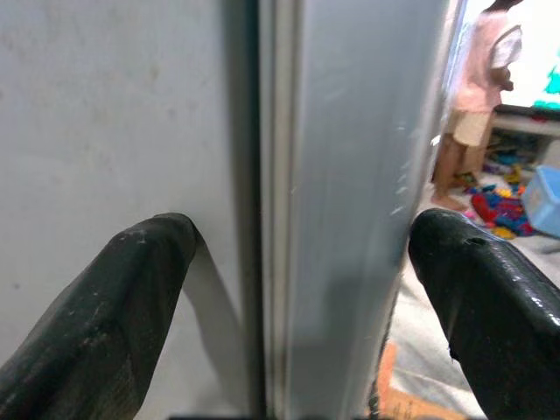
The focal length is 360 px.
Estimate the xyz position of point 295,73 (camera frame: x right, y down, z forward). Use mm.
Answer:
(2, -26, 69)

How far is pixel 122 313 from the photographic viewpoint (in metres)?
0.060

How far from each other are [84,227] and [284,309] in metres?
0.063

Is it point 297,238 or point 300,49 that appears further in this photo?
point 297,238

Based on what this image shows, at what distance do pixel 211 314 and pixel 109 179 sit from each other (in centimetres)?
5.0

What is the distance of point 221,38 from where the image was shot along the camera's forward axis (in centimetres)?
7.1

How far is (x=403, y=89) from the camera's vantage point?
0.072 m

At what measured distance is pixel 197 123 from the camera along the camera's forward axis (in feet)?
0.272

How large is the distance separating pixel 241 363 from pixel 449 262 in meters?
0.076

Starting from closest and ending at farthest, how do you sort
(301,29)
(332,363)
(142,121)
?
(301,29) < (142,121) < (332,363)

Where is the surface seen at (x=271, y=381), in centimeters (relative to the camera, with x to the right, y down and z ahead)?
(-0.4, 6.0, 12.3)

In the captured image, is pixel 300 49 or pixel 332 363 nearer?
pixel 300 49

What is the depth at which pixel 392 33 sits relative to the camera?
65 millimetres

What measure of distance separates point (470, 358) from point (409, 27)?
0.222ft

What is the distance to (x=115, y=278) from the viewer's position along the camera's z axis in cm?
6.4

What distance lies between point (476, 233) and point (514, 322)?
0.023m

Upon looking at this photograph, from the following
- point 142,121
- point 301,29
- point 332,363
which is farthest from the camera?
point 332,363

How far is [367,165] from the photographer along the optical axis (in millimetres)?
77

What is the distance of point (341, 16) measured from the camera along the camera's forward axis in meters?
0.063

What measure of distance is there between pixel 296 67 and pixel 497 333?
62mm

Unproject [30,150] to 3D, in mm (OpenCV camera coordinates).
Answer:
(-69, -16, 96)

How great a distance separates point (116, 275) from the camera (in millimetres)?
65

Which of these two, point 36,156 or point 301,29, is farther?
point 36,156
